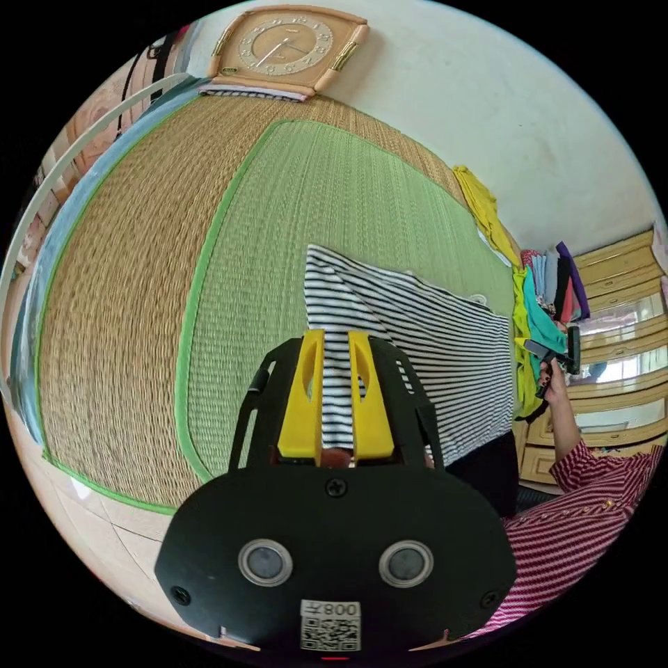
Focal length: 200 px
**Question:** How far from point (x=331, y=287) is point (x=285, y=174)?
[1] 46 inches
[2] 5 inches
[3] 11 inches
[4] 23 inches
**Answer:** [3] 11 inches

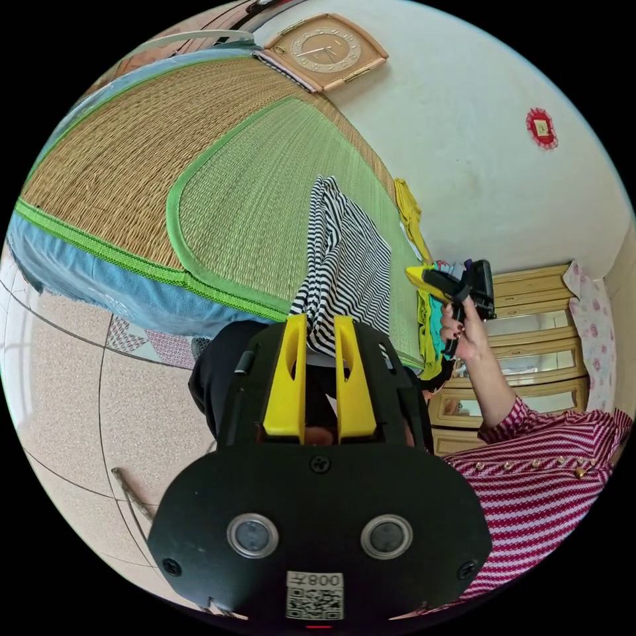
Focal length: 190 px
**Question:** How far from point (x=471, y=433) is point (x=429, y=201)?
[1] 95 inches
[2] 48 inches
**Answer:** [1] 95 inches

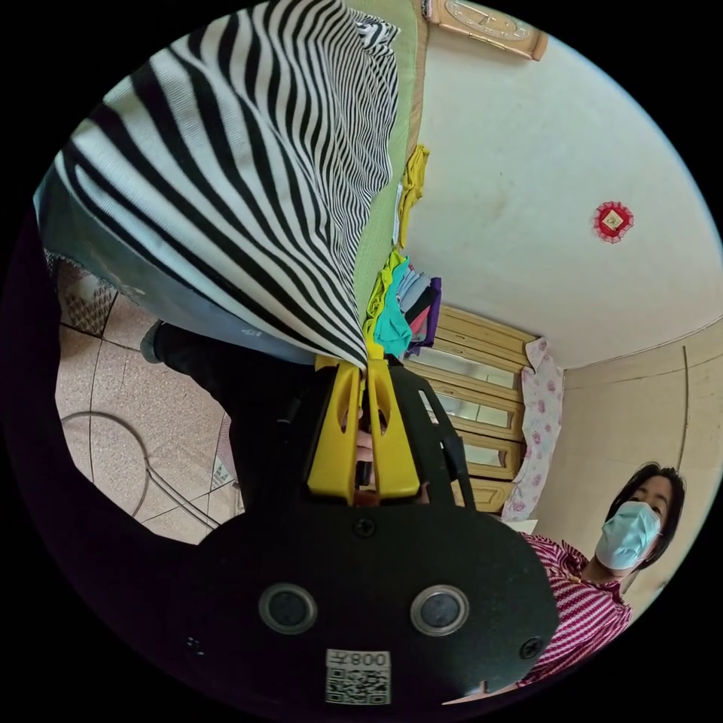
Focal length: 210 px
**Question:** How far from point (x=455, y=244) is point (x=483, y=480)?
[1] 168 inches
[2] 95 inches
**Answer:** [2] 95 inches

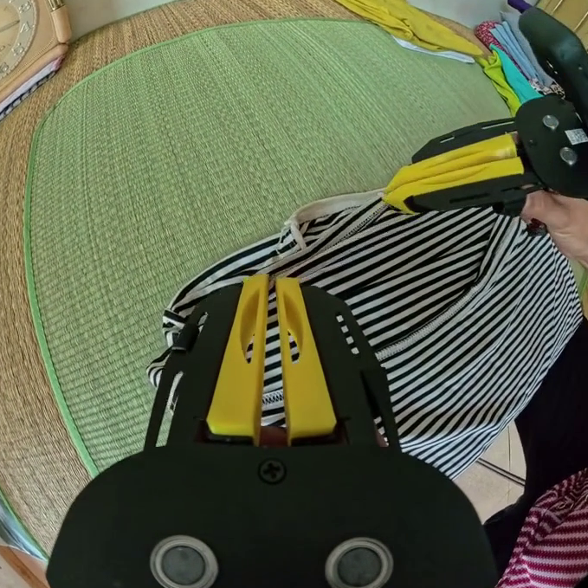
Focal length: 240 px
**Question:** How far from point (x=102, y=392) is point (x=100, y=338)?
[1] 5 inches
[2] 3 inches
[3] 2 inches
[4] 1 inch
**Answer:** [2] 3 inches

